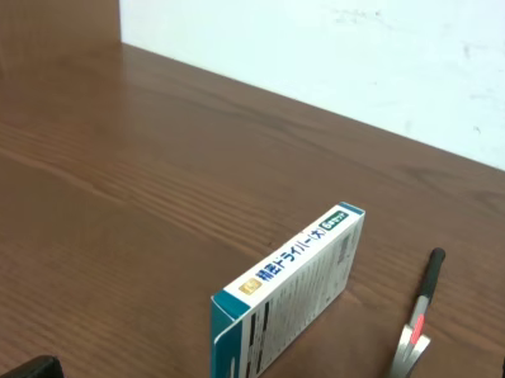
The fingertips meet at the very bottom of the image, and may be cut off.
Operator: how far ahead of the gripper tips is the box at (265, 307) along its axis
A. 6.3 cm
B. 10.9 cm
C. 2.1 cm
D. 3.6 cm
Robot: B
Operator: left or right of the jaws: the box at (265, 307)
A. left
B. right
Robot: A
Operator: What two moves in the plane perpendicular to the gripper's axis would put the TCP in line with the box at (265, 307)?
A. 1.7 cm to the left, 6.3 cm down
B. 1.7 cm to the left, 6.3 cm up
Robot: A
